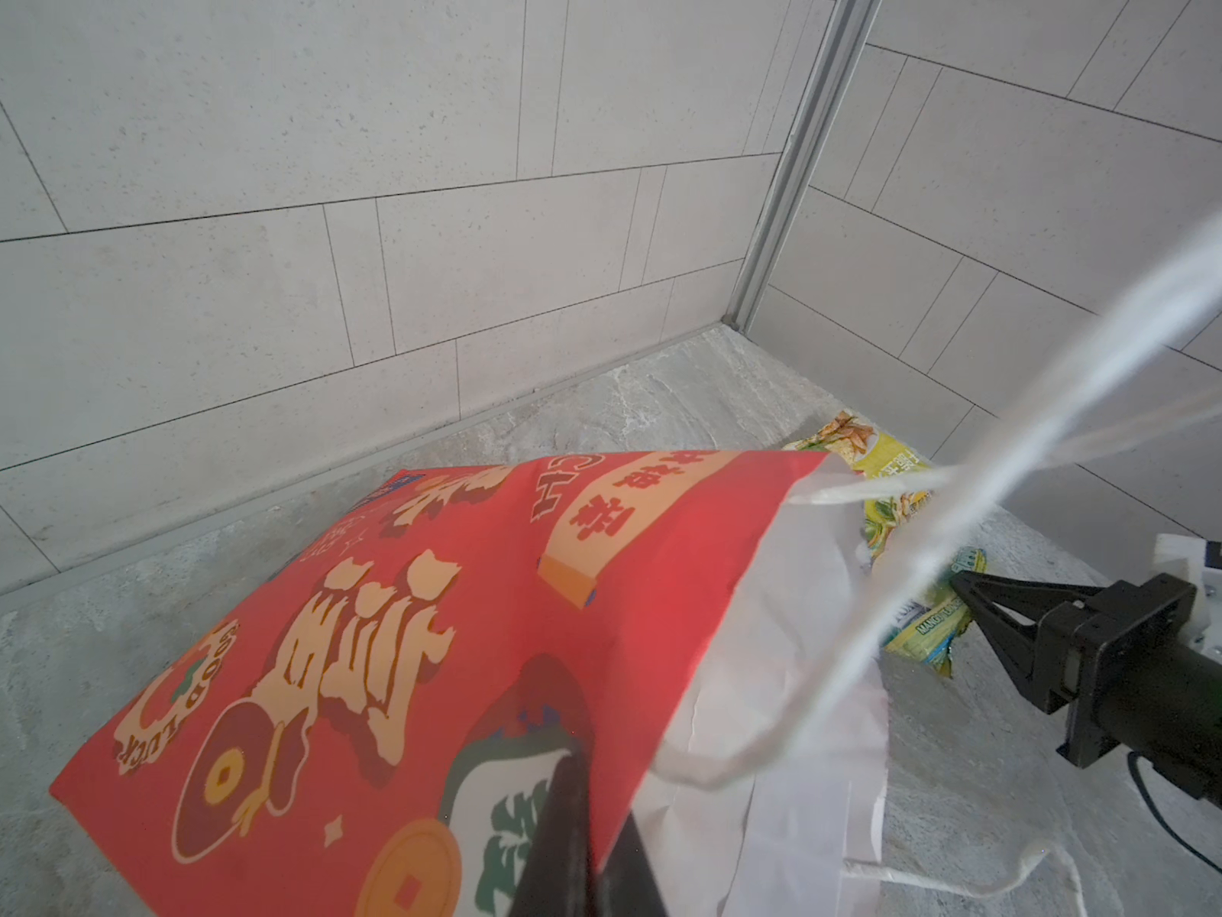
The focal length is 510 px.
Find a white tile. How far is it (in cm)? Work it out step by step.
Position in the image: (40, 345)
Endpoints: (72, 235), (110, 435)
Size in pixels = √((110 - 72)² + (435 - 235)²) = 204 px
Actual size ≈ 12.1 cm
Depth = focal length × actual size / size in pixels = 510 × 12.1 / 204 = 30.2 cm
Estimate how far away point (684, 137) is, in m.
0.537
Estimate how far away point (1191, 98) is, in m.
0.437
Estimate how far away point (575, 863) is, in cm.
6.9
